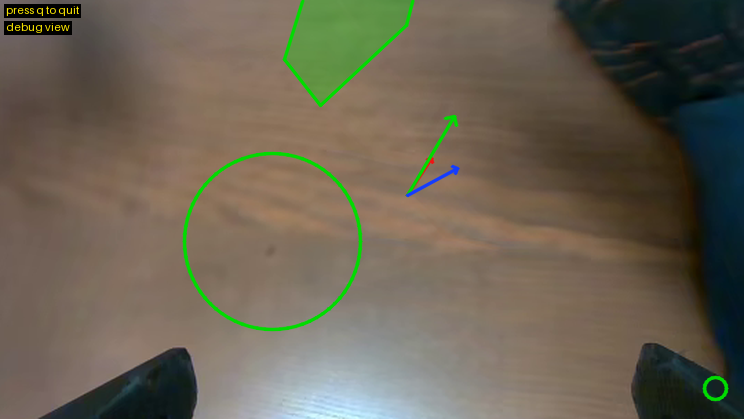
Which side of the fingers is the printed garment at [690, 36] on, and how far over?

19.6 centimeters to the right

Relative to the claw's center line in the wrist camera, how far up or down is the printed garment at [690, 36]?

5.9 centimeters up

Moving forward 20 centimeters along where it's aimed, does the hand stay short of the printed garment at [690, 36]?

yes

